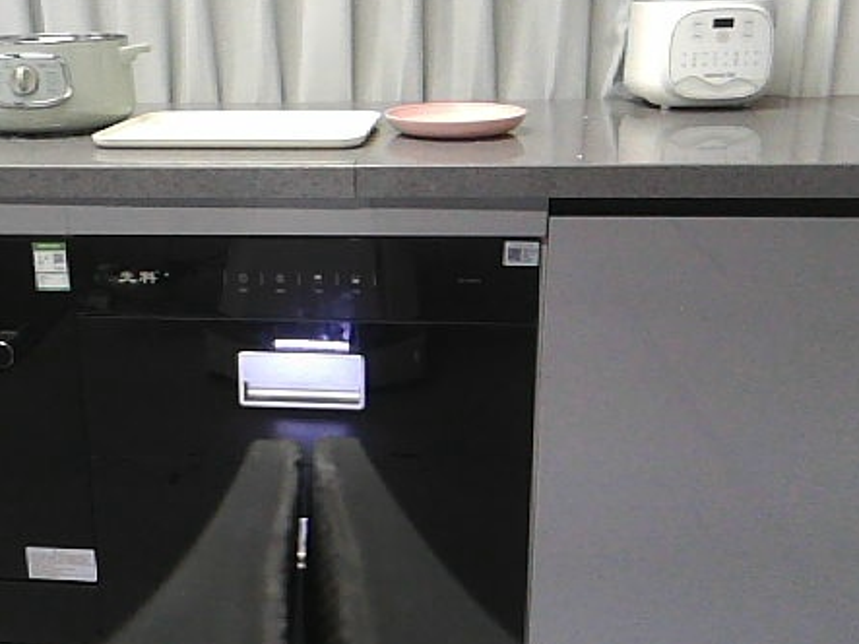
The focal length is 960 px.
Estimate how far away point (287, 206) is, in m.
1.171
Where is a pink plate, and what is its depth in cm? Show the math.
Position in the image: (435, 121)
Opposite edges: (386, 120), (522, 120)
Apparent span = 522 - 386 = 136 px
True span ≈ 18.2 cm
Distance = focal length * true span / apparent span = 960 * 18.2 / 136 = 128.5 cm
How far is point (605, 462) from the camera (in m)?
1.220
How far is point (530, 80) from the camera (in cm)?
171.8
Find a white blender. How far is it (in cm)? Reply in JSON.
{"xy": [702, 4], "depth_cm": 143.9}
